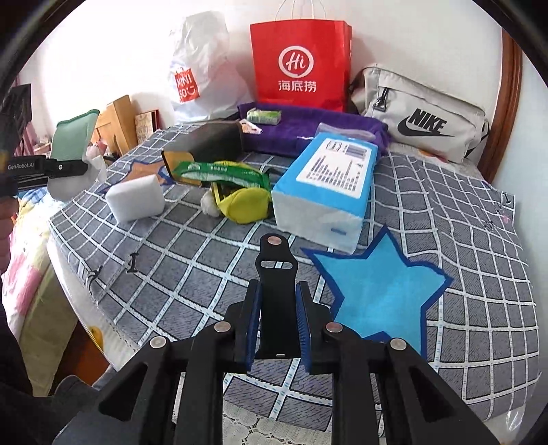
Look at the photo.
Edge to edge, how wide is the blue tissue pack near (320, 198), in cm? Approximately 8.6 centimeters.
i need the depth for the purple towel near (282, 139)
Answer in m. Depth: 0.315 meters.
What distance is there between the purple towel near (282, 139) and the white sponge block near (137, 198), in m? That's roughly 0.234 meters.
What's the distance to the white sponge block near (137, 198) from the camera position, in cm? 23.0 centimeters or so.
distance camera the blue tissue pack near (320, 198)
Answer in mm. I'd say 181 millimeters.
